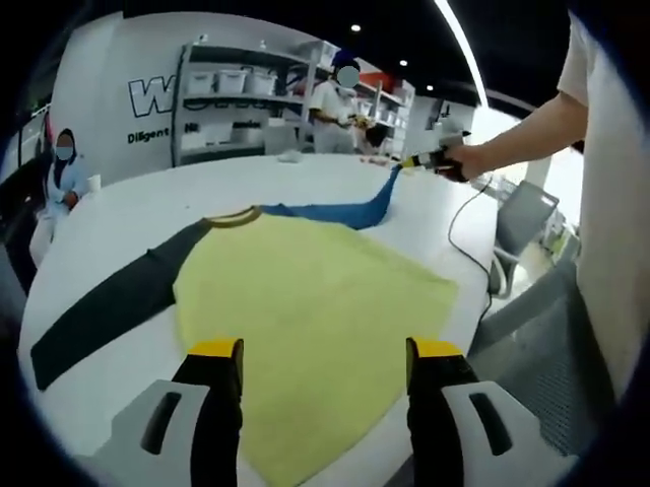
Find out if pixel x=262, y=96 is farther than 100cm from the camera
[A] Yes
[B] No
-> A
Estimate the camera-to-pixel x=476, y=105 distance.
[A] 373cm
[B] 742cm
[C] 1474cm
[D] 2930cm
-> A
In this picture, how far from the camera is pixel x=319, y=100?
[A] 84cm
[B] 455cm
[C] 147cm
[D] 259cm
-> C
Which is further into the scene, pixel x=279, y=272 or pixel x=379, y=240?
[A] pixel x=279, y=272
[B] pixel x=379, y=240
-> B
